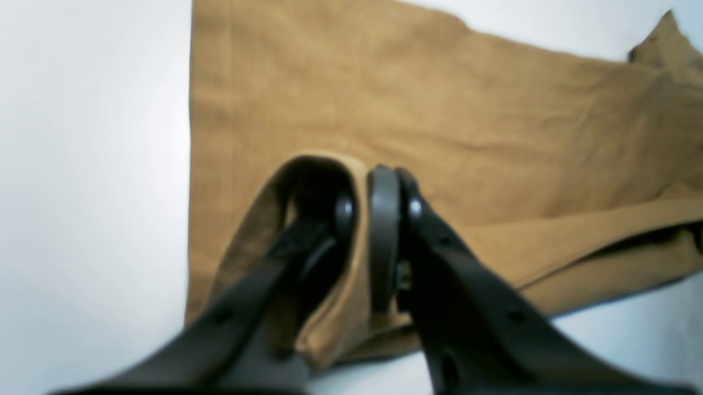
**Question:** How far does the white bench at [67, 168] lie from the point of view of this shot?
1: 37 millimeters
2: 178 millimeters
3: 62 millimeters
4: 105 millimeters
**Answer:** 2

**Question:** Estimate how far from the lens the plain tan-brown short-sleeved cotton T-shirt at [468, 124] is.
1: 76 millimeters
2: 267 millimeters
3: 142 millimeters
4: 40 millimeters
**Answer:** 2

**Question:** Distance, the plain tan-brown short-sleeved cotton T-shirt at [468, 124] to the white bench at [67, 168]?
1: 251 millimeters
2: 123 millimeters
**Answer:** 1

**Question:** Assess if the spot at pixel [390, 140] is at a larger distance from the camera than the spot at pixel [592, 200].
1: No
2: Yes
**Answer:** 1

**Question:** Let me know the depth of the spot at pixel [26, 346].
1: 156 millimeters
2: 322 millimeters
**Answer:** 1

**Question:** depth of the spot at pixel [347, 114]
1: 236 millimeters
2: 516 millimeters
3: 1130 millimeters
**Answer:** 1

